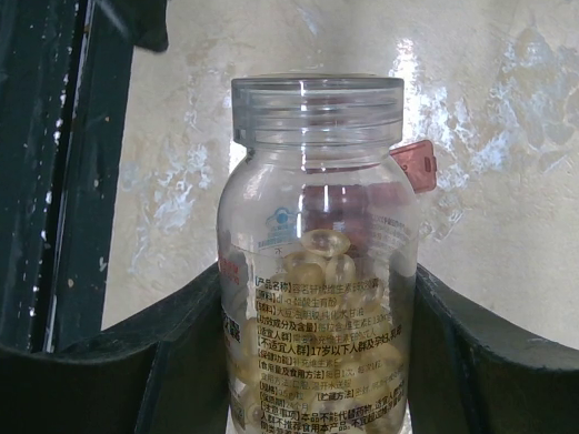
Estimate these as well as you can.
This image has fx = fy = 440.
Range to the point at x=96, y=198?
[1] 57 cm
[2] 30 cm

[2] 30 cm

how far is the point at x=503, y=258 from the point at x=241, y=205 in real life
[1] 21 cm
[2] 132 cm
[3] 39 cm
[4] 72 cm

[1] 21 cm

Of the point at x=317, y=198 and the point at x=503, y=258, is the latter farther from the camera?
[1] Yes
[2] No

[1] Yes

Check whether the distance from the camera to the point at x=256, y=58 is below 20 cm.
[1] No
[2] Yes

[1] No

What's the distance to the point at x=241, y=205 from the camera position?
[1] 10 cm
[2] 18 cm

[1] 10 cm

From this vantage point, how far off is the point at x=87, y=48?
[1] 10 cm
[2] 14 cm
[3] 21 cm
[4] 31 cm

[4] 31 cm

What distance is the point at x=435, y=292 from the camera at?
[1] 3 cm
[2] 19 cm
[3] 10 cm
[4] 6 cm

[3] 10 cm

